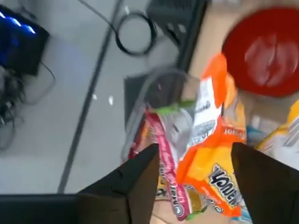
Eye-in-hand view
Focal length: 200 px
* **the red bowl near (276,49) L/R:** right
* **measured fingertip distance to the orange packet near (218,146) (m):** 0.05
